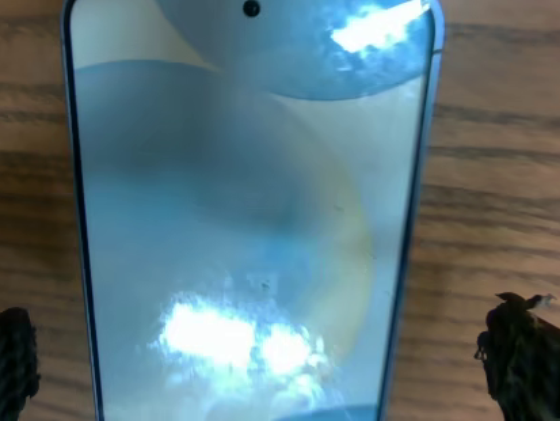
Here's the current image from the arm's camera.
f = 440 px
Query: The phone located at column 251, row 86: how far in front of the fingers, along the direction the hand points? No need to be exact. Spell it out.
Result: Two centimetres
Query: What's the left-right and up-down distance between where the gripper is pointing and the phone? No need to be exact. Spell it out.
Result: Right: zero centimetres and up: five centimetres
